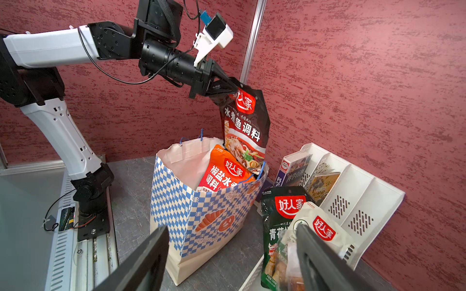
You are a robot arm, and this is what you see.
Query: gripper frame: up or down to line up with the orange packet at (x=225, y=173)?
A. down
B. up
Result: A.
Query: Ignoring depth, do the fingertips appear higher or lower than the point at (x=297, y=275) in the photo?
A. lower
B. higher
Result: B.
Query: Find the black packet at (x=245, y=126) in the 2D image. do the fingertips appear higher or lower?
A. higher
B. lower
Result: B.
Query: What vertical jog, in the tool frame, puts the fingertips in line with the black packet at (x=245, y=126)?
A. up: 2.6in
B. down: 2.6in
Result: B.
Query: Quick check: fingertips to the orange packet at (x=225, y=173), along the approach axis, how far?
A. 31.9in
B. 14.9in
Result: B.
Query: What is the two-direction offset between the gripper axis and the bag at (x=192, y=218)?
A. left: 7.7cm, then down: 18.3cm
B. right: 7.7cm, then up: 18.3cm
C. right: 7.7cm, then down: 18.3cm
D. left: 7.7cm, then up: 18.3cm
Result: A.
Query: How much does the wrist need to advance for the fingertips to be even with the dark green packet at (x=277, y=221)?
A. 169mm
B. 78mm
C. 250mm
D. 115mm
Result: C.
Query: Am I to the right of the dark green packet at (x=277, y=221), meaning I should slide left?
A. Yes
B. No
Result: B.
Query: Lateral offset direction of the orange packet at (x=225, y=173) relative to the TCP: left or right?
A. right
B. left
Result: B.
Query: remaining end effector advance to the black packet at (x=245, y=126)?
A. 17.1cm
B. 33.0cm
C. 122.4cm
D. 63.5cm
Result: B.
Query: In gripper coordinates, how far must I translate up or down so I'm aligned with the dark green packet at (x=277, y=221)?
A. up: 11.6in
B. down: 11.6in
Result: B.
